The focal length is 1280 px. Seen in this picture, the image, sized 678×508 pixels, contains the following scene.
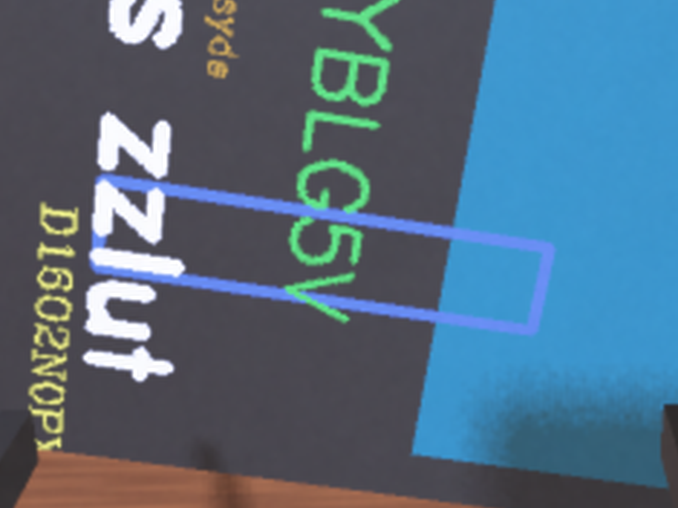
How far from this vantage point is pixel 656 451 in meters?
0.219

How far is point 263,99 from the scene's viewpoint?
200mm

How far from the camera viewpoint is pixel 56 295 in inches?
8.46

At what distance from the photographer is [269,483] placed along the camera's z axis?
239mm

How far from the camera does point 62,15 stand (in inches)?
7.76

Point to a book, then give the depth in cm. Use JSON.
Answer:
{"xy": [581, 93], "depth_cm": 19.6}

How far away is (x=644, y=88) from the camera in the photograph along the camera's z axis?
19.5 centimetres

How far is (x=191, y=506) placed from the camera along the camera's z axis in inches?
9.51
